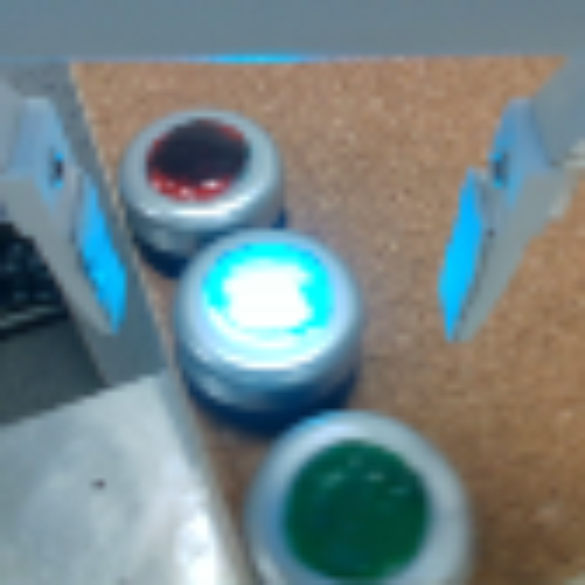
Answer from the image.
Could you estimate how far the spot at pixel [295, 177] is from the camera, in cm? 34 cm
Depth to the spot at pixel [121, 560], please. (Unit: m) 0.69 m
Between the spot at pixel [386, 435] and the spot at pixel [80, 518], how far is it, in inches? 22 in
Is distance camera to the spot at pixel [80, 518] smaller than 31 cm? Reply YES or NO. NO
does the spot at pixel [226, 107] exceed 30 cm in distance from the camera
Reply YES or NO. YES
